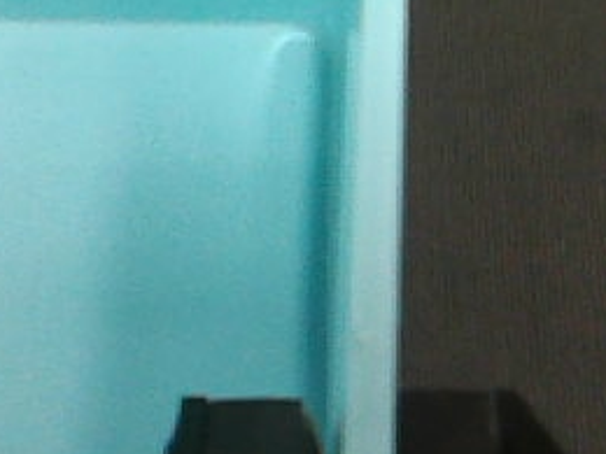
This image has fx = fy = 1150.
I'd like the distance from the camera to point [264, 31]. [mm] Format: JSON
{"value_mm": 246}
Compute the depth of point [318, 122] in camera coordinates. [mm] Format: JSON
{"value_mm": 251}
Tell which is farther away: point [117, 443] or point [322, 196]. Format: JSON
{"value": "point [322, 196]"}
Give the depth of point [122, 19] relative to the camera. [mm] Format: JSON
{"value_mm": 230}
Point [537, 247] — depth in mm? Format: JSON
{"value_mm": 354}
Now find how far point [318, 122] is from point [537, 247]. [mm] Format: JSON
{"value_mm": 127}
